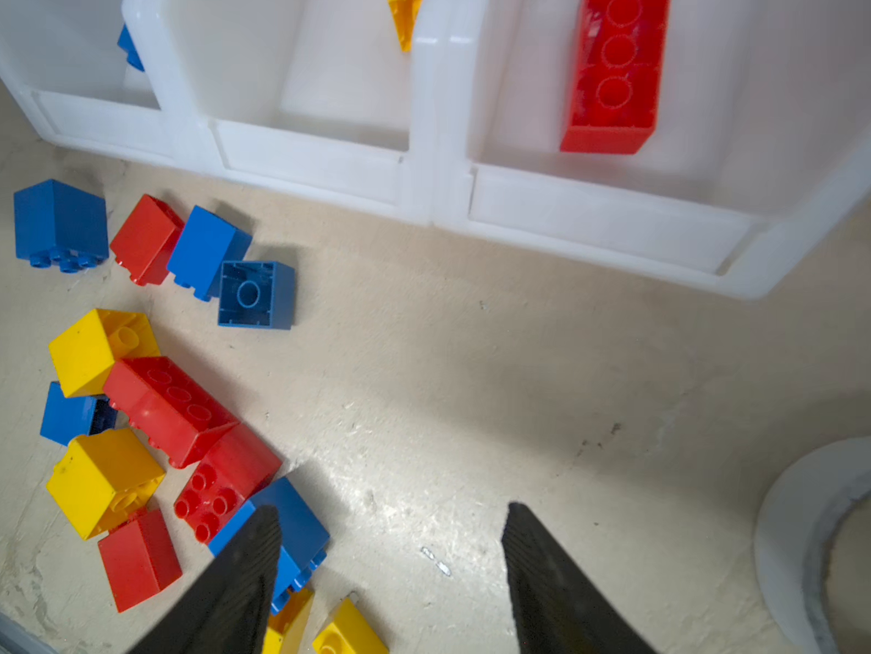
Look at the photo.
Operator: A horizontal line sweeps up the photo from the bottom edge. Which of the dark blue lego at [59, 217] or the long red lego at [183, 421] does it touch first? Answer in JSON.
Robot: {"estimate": "the long red lego"}
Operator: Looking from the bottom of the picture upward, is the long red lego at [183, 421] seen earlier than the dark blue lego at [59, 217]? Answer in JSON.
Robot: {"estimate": "yes"}
